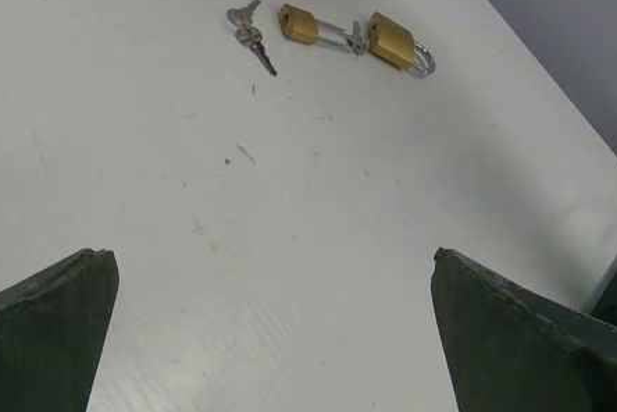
Operator: Are my finger tips less than 20 centimeters off from the small brass padlock at x=391, y=41? Reply YES or NO.
Robot: NO
Operator: From the wrist camera view, is the small key at x=249, y=36 on the gripper's left side? Reply YES or NO.
Robot: YES
Operator: How far is it, along the gripper's heading, from the fingertips to the small key at x=249, y=36? Report lengths in cm.
Robot: In the gripper's forward direction, the gap from the tips to the small key at x=249, y=36 measures 26 centimeters.
